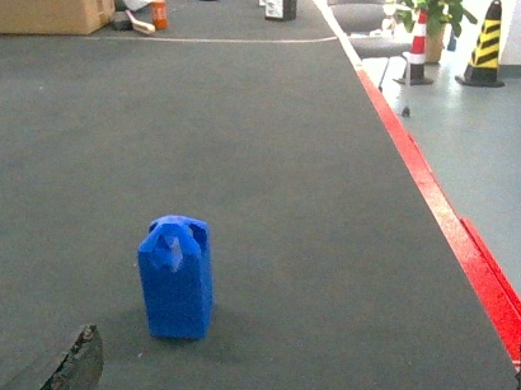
- how far away is the red edge strip at x=510, y=316 from the camera in this shot
Give it in millimeters. No need to be exact. Format: JSON
- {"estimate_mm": 425}
- For the red edge strip at x=510, y=316, what's the left/right correction for the gripper in millimeters? No need to be exact. Format: JSON Positive means right.
- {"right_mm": 196}
